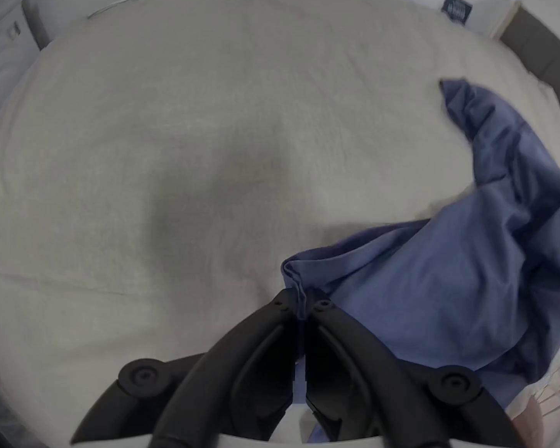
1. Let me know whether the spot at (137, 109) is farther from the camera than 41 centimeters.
No.
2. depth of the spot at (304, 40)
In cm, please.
21.1 centimeters.
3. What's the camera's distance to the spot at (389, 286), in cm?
It's 12.7 centimeters away.
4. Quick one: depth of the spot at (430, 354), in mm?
Estimated at 118 millimeters.
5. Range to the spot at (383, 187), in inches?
About 6.2 inches.
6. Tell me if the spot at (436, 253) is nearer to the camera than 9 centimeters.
No.
